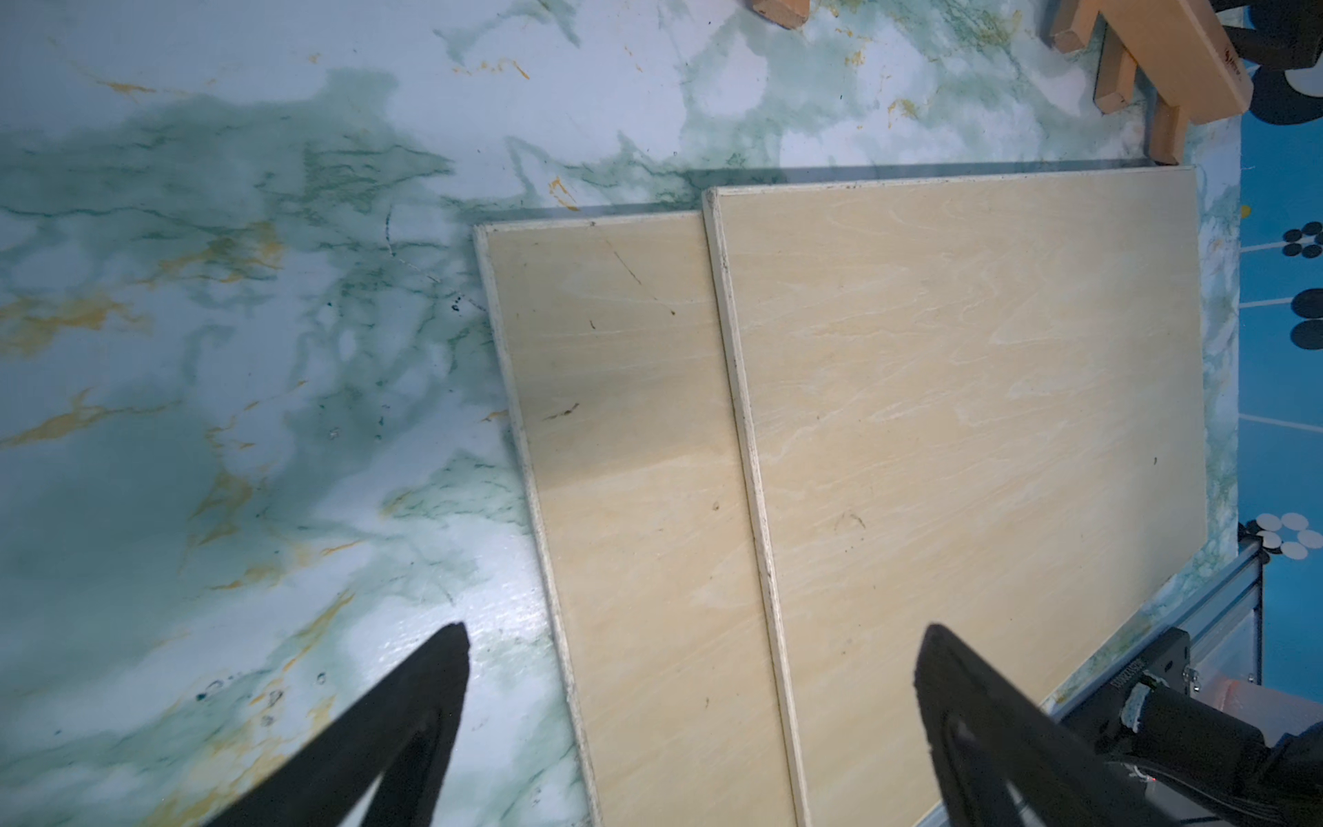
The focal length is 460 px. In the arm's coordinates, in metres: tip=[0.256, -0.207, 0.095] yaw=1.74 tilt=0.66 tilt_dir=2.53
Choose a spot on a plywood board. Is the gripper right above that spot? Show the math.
Plywood board: pixel (599, 291)
Spot straight below the gripper: (578, 539)
Offset right in the picture ≈ 0.007 m
Offset up in the picture ≈ 0.082 m
Picture right, in the arm's axes = (cos(yaw), sin(yaw)) = (cos(1.74), sin(1.74)) = (-0.168, 0.986)
Picture up, in the arm's axes = (-sin(yaw), cos(yaw)) = (-0.986, -0.168)
Move = offset right × picture right + offset up × picture up = 0.007 × (-0.168, 0.986) + 0.082 × (-0.986, -0.168) = (-0.082, -0.007) m
New position = tip + move = (0.256, -0.207) + (-0.082, -0.007) = (0.174, -0.214) m
Length of the move = √((-0.082)² + (-0.007)²) = 0.082 m
Lined up (within 0.02 m)? 0.082 ≥ 0.02, so no
